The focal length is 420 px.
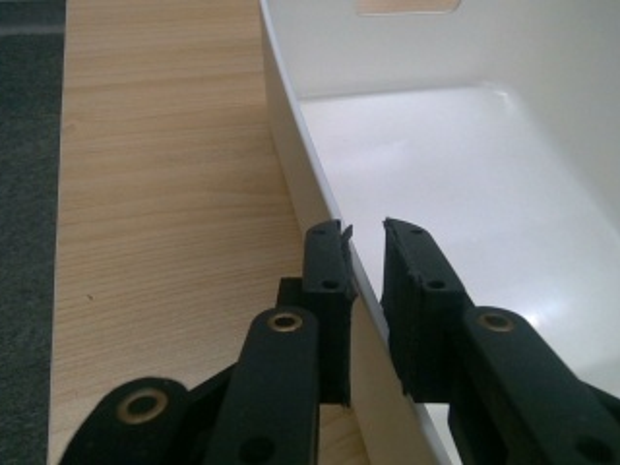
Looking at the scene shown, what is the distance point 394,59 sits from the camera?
0.901 feet

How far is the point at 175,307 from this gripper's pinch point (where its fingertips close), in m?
0.11

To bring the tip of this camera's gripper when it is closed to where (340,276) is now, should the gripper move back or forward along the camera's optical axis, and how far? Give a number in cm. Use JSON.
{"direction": "back", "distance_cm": 3.3}

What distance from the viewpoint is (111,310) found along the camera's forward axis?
190 millimetres

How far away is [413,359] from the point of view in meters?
0.08

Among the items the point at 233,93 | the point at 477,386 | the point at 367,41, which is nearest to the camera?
the point at 477,386

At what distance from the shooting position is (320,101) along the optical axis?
0.918ft

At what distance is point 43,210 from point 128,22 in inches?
30.06

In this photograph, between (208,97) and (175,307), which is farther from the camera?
(208,97)

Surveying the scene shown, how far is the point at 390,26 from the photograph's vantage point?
0.26 meters

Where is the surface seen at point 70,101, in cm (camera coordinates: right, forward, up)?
(-14.9, 26.4, 8.1)

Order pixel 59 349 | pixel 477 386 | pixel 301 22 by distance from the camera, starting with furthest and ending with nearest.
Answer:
pixel 301 22
pixel 59 349
pixel 477 386

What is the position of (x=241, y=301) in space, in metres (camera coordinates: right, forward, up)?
(-0.032, 0.199, -0.032)

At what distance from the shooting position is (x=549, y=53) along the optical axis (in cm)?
25.9

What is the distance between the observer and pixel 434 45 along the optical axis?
0.28m

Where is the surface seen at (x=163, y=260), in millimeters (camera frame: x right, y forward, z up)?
(-71, 207, -14)

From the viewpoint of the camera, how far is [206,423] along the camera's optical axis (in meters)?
0.06

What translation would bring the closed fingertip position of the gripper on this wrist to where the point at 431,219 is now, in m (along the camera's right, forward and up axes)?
(0.056, 0.121, 0.014)

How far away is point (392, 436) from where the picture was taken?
98 millimetres

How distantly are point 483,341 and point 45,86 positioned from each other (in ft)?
4.50

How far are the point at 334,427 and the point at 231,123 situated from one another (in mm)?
186

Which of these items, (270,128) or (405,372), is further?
(270,128)

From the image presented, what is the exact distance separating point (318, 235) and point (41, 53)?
1.45 meters

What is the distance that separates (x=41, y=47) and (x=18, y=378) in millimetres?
970

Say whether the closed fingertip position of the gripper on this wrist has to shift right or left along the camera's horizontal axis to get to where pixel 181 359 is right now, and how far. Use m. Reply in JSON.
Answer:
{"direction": "left", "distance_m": 0.068}

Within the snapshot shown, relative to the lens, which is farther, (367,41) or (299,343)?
(367,41)

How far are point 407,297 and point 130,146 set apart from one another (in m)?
0.22
